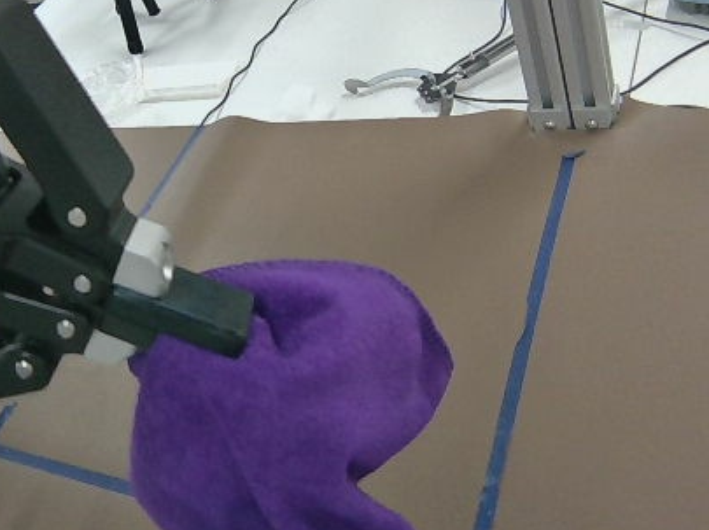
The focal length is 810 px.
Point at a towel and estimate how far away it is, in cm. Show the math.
Pixel: (254, 446)
Opposite edges: (135, 425), (424, 425)
Apparent size = 424 - 135 = 289 px
Physical size ≈ 8.1 cm
Distance from the camera = focal length × physical size / apparent size = 810 × 8.1 / 289 = 22.7 cm
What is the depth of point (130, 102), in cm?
121.7
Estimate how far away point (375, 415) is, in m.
0.221
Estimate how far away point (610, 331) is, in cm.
52.1
